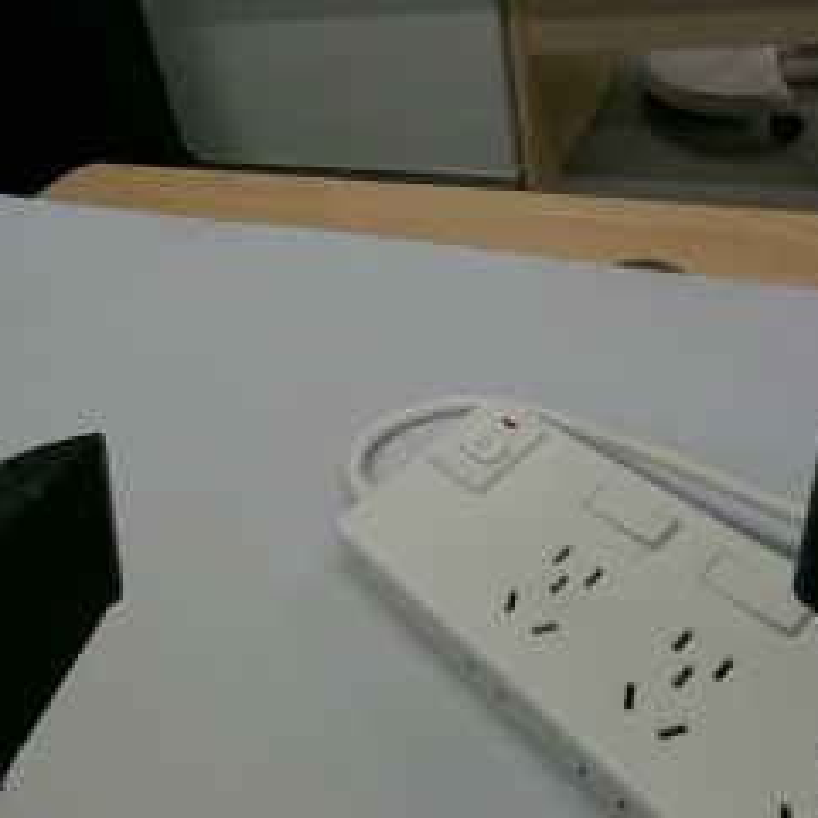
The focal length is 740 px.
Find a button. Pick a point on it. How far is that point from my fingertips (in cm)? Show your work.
Where the fingertips would meet: pixel (449, 451), depth ≈ 11.2 cm
Button: pixel (625, 506), depth ≈ 24.6 cm
Forward = object depth − fingertip depth = 24.6 − 11.2 = 13.4 cm
Right of the fingertips ≈ 6.9 cm
Down from the fingertips ≈ 2.6 cm
Distance = √(forward² + right² + down²) = √(13.4² + 6.9² + 2.6²) = 15.3 cm
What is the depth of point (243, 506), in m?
0.316
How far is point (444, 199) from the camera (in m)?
0.514
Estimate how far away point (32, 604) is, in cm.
7.4
